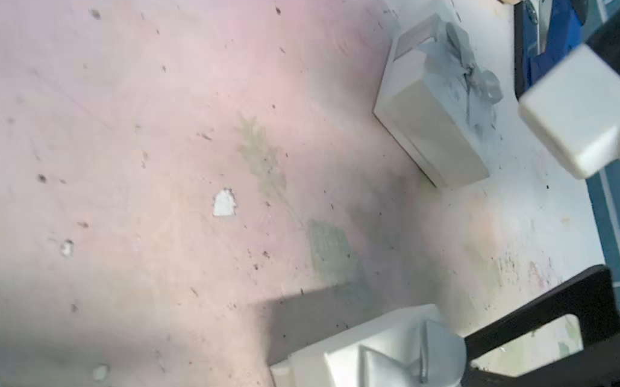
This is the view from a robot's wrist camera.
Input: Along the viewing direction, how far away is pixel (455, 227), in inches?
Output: Maybe 10.9 in.
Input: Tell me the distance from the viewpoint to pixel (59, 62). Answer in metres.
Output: About 0.128 m.
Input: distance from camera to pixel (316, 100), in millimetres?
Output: 212 mm, roughly.
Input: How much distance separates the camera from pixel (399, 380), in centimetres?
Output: Its depth is about 13.5 cm.
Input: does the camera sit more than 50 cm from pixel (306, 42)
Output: no
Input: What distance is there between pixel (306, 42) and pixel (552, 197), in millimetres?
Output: My estimate is 335 mm.
